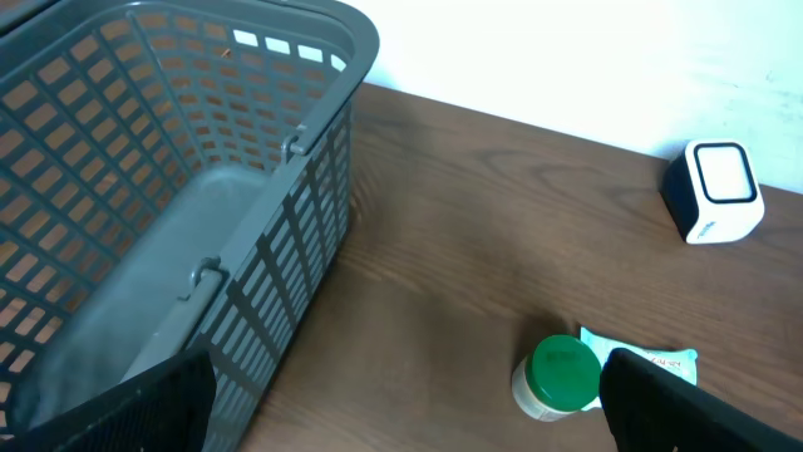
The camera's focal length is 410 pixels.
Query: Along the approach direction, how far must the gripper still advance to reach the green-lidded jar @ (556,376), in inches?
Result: Roughly 8.0 inches.
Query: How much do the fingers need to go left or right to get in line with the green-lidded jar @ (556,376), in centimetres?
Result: For the green-lidded jar @ (556,376): 14.0 centimetres right.
